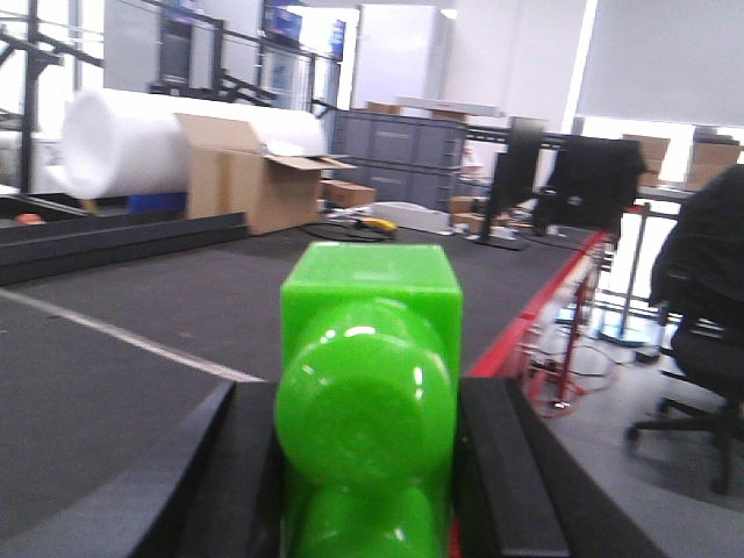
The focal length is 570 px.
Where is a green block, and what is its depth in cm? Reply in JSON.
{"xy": [369, 338], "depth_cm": 9.3}
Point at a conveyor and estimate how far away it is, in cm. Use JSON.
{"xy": [127, 302], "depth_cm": 109.7}
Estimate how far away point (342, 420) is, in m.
0.090
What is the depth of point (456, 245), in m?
2.155
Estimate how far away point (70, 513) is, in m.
0.077
